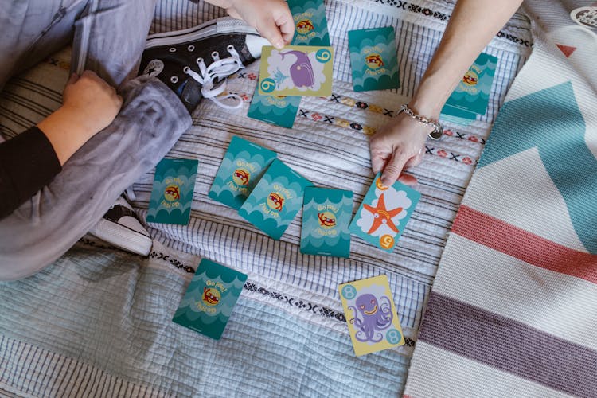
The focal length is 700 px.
If I'm looking through this camera, how far away is the point at (524, 244)? No need to be exact.

Approximately 808 mm.

Estimate how far from the lens the black canvas sneaker at (201, 59) is. No need to be exact.

Approximately 903 mm.

please estimate depth for the point at (436, 338)
No need to be exact.

Approximately 785 mm.

Give me the depth of the point at (39, 91). No need to be exact.

Approximately 877 mm.

